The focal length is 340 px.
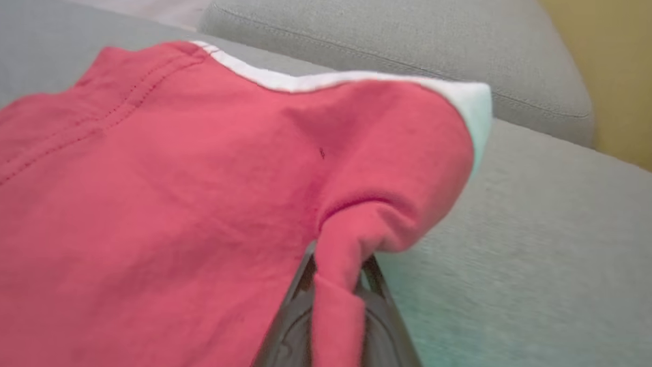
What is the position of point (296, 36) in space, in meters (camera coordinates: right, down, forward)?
(-0.036, -0.179, 0.435)

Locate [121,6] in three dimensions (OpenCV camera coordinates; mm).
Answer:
(-686, -591, 1190)

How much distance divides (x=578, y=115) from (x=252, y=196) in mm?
463

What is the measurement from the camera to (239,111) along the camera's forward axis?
17.4 cm

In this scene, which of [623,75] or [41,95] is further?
[623,75]

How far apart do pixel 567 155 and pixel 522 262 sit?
15.0 cm

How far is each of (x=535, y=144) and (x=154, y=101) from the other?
0.868ft

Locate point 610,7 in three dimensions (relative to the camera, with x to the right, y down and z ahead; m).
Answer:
(0.458, -0.284, 0.545)

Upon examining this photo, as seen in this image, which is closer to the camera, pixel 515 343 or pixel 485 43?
pixel 515 343

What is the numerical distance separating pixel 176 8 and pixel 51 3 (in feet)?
3.601

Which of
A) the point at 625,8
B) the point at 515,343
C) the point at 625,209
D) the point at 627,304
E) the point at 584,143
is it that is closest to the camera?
the point at 515,343

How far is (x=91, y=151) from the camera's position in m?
0.149

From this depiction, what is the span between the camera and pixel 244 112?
0.564 ft

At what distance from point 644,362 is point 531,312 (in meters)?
0.055

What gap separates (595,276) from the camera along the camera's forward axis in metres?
0.165

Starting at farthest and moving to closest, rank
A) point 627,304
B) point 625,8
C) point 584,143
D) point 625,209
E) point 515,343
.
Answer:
point 625,8 → point 584,143 → point 625,209 → point 627,304 → point 515,343

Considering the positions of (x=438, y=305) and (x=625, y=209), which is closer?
(x=438, y=305)

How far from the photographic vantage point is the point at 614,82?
0.465 metres

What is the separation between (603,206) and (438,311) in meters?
0.165

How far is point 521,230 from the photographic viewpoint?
0.180m

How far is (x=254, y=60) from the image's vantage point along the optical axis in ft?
0.900

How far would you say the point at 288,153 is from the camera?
15.3cm

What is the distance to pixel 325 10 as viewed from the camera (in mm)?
452
